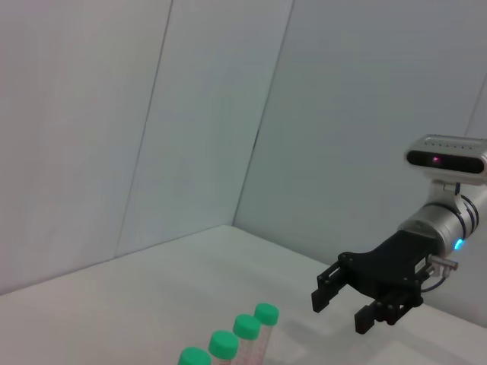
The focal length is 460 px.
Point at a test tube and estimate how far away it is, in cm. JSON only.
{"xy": [224, 344], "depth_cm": 32.3}
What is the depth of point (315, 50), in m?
0.940
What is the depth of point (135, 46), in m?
0.585
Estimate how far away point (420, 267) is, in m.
0.480
